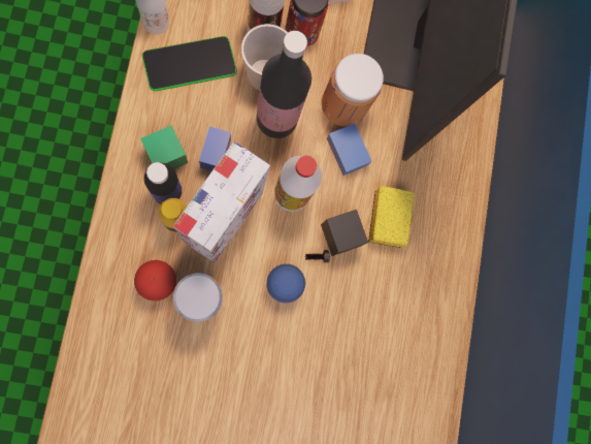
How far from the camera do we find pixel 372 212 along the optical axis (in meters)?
1.028

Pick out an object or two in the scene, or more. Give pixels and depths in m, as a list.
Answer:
- block [165,148]: 0.952 m
- bottle [297,183]: 0.854 m
- sponge [391,217]: 0.995 m
- can [197,297]: 0.867 m

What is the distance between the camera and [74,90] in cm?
170.2

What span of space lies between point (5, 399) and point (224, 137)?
1.082 metres

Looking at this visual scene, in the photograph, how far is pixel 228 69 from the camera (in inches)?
40.77

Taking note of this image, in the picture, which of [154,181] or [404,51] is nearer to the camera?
[154,181]

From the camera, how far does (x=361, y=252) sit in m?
1.020

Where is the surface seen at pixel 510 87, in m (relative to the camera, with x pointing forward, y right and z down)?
(1.067, 0.405, -0.254)

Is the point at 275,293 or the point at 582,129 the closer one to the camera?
the point at 582,129

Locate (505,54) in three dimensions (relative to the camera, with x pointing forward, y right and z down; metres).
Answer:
(0.601, 0.224, -0.178)

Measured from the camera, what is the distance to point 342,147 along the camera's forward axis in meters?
1.015

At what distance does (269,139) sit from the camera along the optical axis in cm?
103.3

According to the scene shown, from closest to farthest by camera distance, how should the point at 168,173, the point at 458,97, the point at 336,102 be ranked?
1. the point at 458,97
2. the point at 168,173
3. the point at 336,102

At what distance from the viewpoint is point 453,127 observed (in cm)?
107.7

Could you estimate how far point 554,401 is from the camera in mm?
728

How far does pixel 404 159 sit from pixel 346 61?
0.187 m

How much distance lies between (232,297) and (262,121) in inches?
12.18

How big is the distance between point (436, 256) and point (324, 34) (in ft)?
1.530
